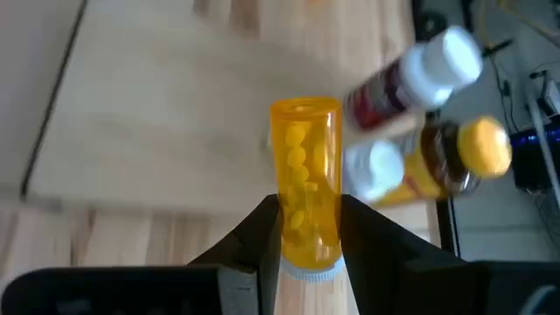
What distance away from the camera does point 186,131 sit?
0.241 m

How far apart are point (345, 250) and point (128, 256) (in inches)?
8.31

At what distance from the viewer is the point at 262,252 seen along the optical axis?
2.50 inches

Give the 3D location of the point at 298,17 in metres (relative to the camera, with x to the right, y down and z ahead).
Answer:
(0.019, -0.203, 0.407)

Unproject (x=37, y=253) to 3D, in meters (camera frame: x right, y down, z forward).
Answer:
(-0.184, 0.070, 0.207)

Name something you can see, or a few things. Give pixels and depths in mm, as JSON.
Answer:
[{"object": "translucent orange vial", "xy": [305, 178], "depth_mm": 90}]

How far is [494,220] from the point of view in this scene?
1885 millimetres

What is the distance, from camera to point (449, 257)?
61 millimetres

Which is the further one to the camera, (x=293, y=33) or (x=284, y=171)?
(x=293, y=33)

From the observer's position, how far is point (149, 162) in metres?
0.220

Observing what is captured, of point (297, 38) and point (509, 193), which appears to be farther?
point (509, 193)

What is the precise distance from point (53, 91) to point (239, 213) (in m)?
0.169

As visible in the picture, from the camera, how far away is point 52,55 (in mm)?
247

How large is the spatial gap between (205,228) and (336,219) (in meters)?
0.201

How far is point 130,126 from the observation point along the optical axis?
8.75 inches

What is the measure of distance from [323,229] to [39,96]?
10.63 inches

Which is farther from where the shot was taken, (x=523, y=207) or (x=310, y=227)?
(x=523, y=207)

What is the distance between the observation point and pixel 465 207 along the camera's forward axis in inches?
18.93
